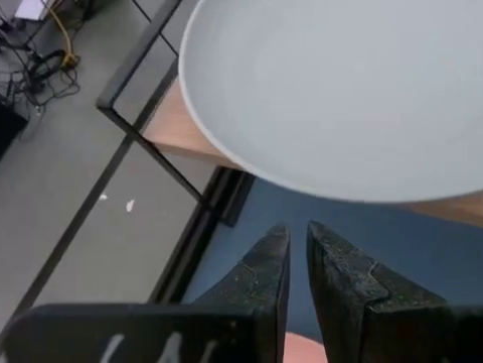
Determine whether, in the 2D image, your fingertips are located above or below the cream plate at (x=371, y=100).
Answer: below
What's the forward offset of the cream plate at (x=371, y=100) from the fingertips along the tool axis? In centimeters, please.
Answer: 5.9 centimeters
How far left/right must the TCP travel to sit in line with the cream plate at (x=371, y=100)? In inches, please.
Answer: right: 1.4 inches
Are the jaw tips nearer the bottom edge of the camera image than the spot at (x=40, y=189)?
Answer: yes
